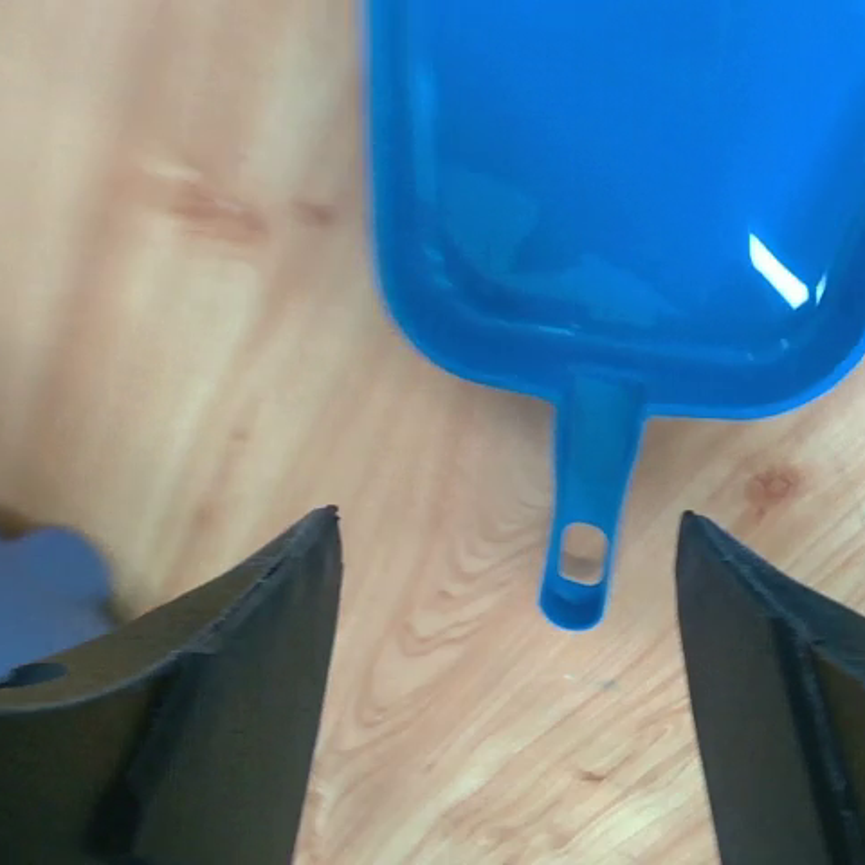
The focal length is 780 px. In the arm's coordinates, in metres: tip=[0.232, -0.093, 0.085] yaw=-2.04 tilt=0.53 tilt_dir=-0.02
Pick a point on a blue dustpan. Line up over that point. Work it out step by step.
Blue dustpan: pixel (653, 163)
Spot straight below the gripper: (561, 430)
Gap right in the picture ≈ 0.015 m
Gap up in the picture ≈ 0.063 m
Picture right, in the arm's axes = (cos(yaw), sin(yaw)) = (cos(-2.04), sin(-2.04)) = (-0.452, -0.892)
Picture up, in the arm's axes = (-sin(yaw), cos(yaw)) = (0.892, -0.452)
Move = gap right * picture right + gap up * picture up = 0.015 * (-0.452, -0.892) + 0.063 * (0.892, -0.452) = (0.049, -0.042) m
New position = tip + move = (0.232, -0.093) + (0.049, -0.042) = (0.281, -0.135) m
Distance to move = sqrt(0.049^2 + (-0.042)^2) = 0.065 m
Lined up already (within 0.02 m)? 0.065 >= 0.02, so no
